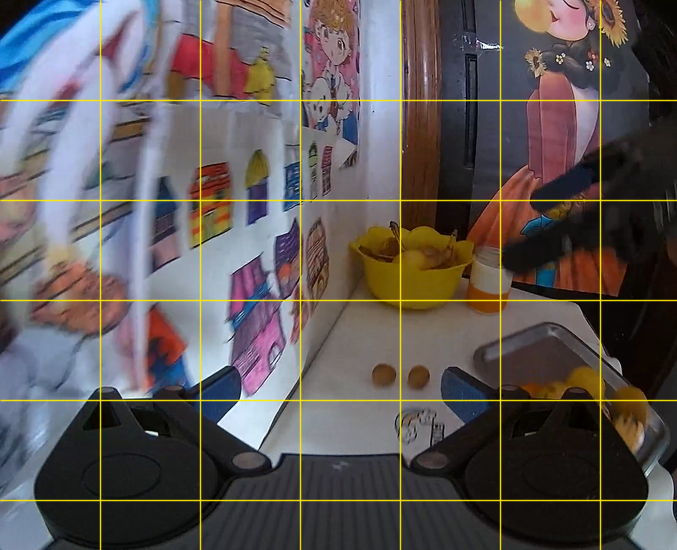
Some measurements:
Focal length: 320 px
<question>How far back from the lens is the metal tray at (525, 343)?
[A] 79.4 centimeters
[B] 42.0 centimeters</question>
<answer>B</answer>
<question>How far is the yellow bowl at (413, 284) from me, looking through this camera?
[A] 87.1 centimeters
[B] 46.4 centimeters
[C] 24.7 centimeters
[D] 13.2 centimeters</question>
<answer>B</answer>
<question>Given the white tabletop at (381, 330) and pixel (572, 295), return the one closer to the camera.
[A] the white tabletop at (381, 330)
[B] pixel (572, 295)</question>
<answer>A</answer>
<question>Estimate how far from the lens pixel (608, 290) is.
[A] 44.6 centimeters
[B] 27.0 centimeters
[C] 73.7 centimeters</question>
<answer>C</answer>
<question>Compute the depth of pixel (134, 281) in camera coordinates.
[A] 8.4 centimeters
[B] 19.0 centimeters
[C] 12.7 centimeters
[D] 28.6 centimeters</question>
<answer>C</answer>
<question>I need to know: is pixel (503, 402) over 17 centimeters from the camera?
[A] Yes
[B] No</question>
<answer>B</answer>
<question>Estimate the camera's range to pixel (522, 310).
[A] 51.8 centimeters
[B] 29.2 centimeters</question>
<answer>A</answer>
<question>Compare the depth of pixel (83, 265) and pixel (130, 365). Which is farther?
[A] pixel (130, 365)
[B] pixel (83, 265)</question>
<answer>A</answer>
